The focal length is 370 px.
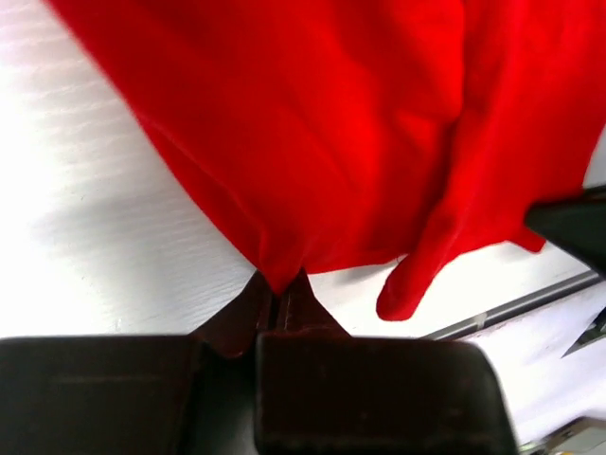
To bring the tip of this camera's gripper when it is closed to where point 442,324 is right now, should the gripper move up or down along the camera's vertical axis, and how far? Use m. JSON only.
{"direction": "down", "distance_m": 0.041}

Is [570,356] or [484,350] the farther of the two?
[570,356]

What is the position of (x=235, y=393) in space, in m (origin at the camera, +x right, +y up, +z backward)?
(-0.009, -0.023, -0.053)

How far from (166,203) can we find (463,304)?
0.601ft

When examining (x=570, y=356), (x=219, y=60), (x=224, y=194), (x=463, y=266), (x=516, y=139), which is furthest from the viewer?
(x=570, y=356)

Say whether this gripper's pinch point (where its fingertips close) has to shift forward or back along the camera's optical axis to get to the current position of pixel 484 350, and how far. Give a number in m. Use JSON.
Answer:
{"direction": "forward", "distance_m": 0.111}

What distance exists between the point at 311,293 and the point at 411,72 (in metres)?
0.072

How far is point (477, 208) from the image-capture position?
0.514 feet

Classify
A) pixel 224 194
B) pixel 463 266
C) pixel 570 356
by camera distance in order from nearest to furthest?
1. pixel 224 194
2. pixel 463 266
3. pixel 570 356

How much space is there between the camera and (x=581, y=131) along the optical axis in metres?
0.153

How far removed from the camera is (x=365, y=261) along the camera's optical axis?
0.156m

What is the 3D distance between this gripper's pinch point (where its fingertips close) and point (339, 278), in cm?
3.1

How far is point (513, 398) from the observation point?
1.239ft

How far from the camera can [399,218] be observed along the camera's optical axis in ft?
0.475

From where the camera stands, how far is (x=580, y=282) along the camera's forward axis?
0.844ft

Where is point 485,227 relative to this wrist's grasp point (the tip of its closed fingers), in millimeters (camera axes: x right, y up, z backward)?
(91, 18, -18)

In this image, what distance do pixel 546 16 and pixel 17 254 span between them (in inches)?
7.16

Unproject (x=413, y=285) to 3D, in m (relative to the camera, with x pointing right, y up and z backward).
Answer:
(0.045, -0.021, -0.143)

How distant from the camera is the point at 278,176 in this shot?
0.391ft

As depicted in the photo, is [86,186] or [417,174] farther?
[417,174]

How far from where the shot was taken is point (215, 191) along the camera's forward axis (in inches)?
4.61

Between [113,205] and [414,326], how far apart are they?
175mm

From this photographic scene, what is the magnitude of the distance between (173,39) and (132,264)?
0.244 ft

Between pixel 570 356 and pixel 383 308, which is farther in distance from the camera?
pixel 570 356

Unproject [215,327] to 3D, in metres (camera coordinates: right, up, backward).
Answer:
(-0.018, -0.022, -0.084)

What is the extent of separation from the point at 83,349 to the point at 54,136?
8.3 cm

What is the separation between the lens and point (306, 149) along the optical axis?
4.63 inches
